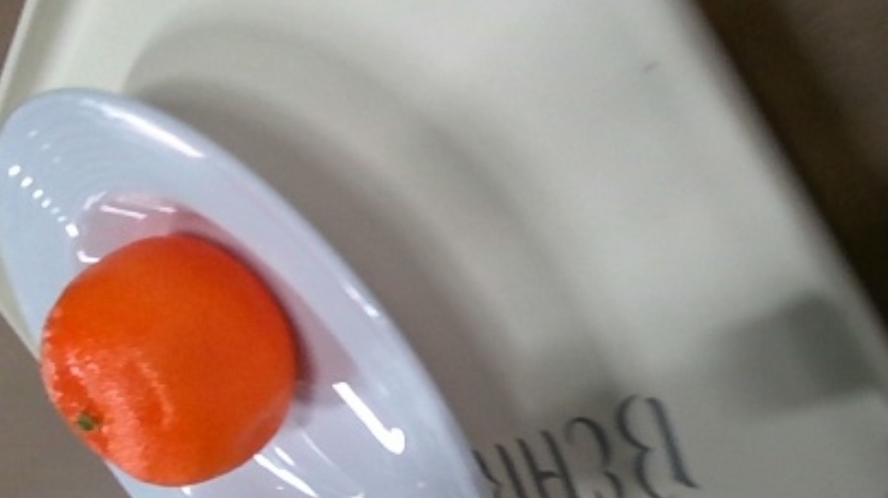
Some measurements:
The orange @ (169, 350) is roughly 0.07 m across.
The orange @ (169, 350) has a depth from the camera of 0.23 m.
